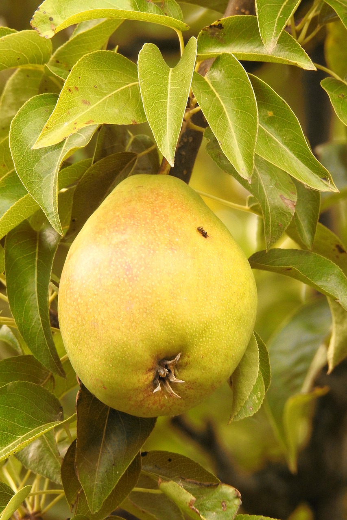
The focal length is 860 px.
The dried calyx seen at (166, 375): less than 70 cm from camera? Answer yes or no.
Yes.
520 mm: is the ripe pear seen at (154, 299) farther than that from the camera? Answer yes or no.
No.
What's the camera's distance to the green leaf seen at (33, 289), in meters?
0.351 m.
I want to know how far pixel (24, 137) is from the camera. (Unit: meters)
0.326 m.
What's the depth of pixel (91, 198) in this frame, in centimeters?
35.6 cm.
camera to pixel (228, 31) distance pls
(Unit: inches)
13.0 in.
